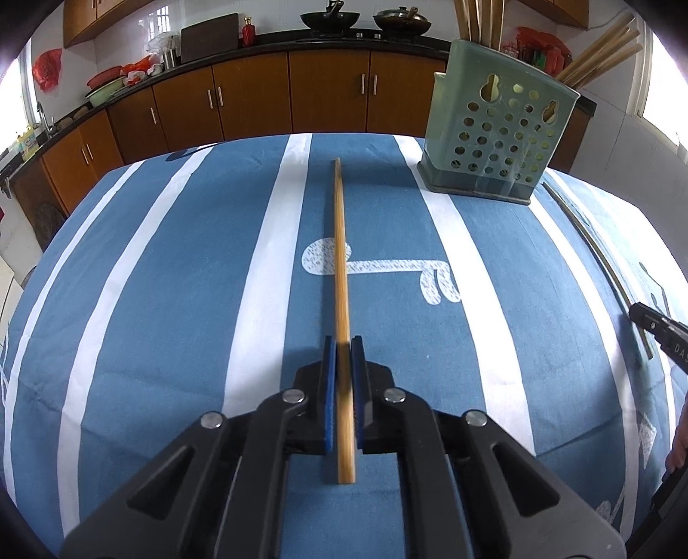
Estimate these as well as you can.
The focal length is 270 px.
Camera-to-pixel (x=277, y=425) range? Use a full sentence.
Pixel (x=277, y=425) is at a depth of 65 millimetres.
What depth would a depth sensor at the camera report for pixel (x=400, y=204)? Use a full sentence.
Seen from the camera, pixel (x=400, y=204) lies at a depth of 212 millimetres.
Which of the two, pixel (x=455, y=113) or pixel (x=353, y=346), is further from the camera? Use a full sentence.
Depth comparison of pixel (x=455, y=113) and pixel (x=353, y=346): the farther is pixel (x=455, y=113).
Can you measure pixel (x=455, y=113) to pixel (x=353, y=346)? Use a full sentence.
Pixel (x=353, y=346) lies at a distance from pixel (x=455, y=113) of about 190 millimetres.
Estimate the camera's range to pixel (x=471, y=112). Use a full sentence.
Looking through the camera, pixel (x=471, y=112) is about 162 millimetres away.
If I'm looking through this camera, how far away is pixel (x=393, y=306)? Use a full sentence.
From the viewpoint of this photo, pixel (x=393, y=306) is 149 millimetres away.
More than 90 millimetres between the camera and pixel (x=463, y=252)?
yes
